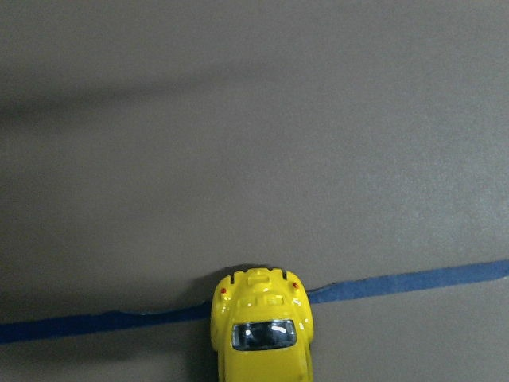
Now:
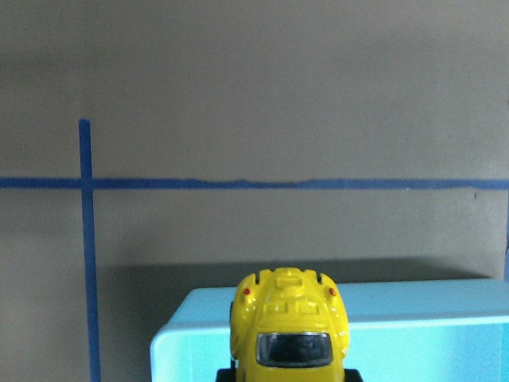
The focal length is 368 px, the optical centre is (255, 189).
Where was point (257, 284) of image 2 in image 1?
moved
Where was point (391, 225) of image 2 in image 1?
[484, 343]
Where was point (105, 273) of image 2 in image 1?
out of view
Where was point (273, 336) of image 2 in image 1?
moved
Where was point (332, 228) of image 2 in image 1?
[381, 362]
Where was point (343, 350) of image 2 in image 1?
moved
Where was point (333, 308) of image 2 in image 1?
moved
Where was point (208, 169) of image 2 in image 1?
[144, 288]
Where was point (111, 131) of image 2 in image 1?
out of view
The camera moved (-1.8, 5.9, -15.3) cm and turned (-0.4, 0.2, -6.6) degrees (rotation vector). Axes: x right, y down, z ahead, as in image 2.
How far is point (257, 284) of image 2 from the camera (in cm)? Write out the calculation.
Same point in image 1: it moved, so can't triangulate
Depth by eye ≈ 14.4 cm
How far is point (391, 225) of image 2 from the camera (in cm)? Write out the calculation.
Same point in image 1: (484, 343)
Lens distortion: small
Without the rotation = (484, 343) rotated by (0.4, -0.2, 6.6) degrees = (463, 365)
Disparity in y = 365 − 225 = 140 px
Pixels from centre = 365 − 189 = 176 px
Depth = (focal length × move down − pixels from centre × move ahead) ÷ disparity = (368 × 5.9 − 176 × (-15.3)) ÷ 140 = (2171.2 − (-2692.8)) ÷ 140 = 4864 ÷ 140 = 34.7 cm
